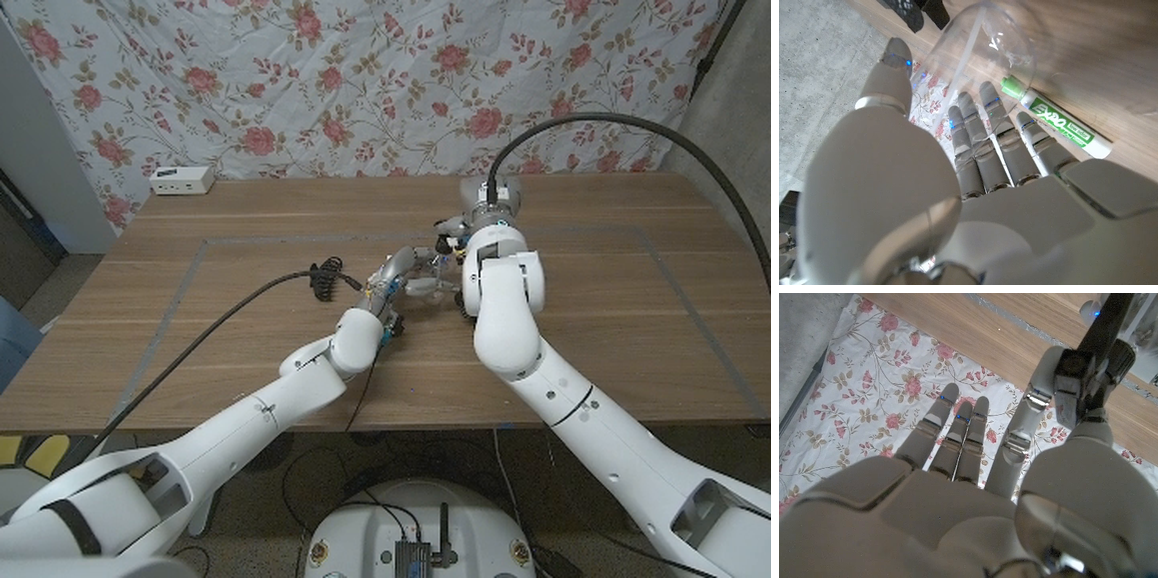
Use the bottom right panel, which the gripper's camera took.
### Tell me the depth offset from the spot at pixel (1017, 317) to the spot at pixel (804, 421). In millimeters, please. No need to be exact. Don't use digits.
three hundred fourteen millimetres

### Tell me the depth offset from the spot at pixel (1141, 435) to the spot at pixel (1148, 468). In millimeters, please. No need to be exact. Don't use digits.
one hundred twenty-two millimetres

### Tell me the depth offset from the spot at pixel (1122, 397) to the spot at pixel (969, 362). In millimeters, please. No need to be exact. Don't use digits.
two hundred fifty-four millimetres

